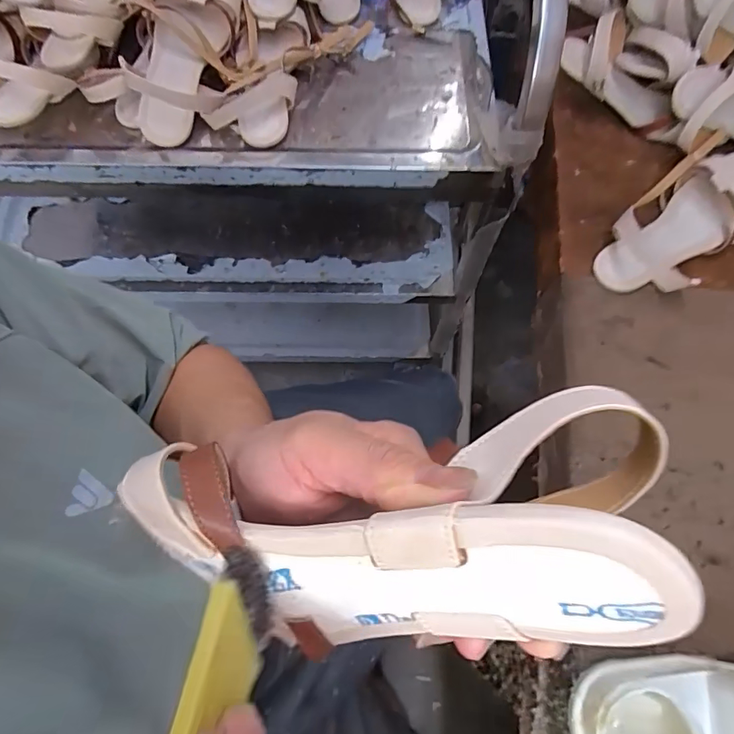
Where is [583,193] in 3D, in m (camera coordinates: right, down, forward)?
(0.257, -0.207, 0.546)

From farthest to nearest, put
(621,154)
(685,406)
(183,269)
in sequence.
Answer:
1. (183,269)
2. (621,154)
3. (685,406)

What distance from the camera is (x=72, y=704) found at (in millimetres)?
224

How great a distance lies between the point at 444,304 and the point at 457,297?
0.030 metres

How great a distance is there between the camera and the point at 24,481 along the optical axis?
0.706 feet

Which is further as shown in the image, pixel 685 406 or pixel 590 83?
pixel 590 83

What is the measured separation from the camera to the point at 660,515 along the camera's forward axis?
1.368ft

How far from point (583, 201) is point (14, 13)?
69.9 cm

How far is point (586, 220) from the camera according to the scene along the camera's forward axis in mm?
531

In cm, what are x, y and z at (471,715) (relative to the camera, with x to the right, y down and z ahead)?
(24.0, 79.7, 105.1)

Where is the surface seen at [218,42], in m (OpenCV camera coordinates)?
(-0.173, -0.380, 0.538)

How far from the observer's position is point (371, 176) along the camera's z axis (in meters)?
0.514

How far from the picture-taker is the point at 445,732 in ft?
3.525

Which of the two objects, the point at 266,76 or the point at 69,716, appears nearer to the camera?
the point at 69,716

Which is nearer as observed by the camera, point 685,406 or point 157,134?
point 685,406

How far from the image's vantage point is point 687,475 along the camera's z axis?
0.425m

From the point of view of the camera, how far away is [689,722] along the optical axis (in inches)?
12.64

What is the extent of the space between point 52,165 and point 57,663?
0.502 meters

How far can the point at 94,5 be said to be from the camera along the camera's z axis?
0.507 m

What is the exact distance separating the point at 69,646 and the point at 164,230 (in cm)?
74.4

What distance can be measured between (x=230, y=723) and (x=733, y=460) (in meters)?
0.484

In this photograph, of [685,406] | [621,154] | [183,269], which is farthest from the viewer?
[183,269]

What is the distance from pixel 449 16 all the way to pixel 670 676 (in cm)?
74.3
